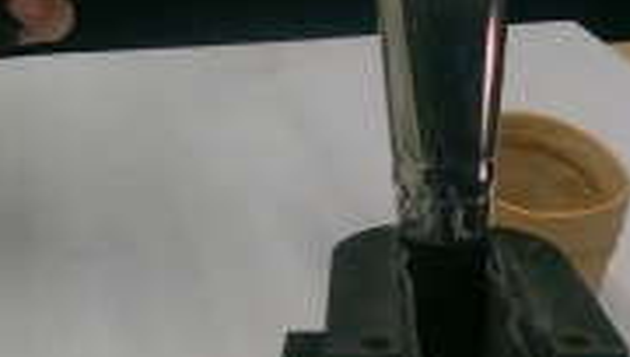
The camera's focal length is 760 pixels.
Input: Which sits further from the lens, the surface at [449, 43] or the surface at [330, 124]? Tell me briefly.
Output: The surface at [330, 124] is farther.
Input: Is the surface at [341, 162] nearer than 20 centimeters to the camera or not? Reply YES or NO.
Output: NO
Input: In the actual world, the surface at [278, 155] is how far from the surface at [341, 162]? Round it. Tell me briefly.
Output: It comes to 4 centimeters.
Input: Please identify which of the surface at [278, 155] and the surface at [533, 36] is nearest the camera. Tell me briefly.
Output: the surface at [278, 155]
Input: How far from the camera would you say the surface at [351, 99] is? Round it. Tell me briefly.
Output: 49 centimeters, roughly.
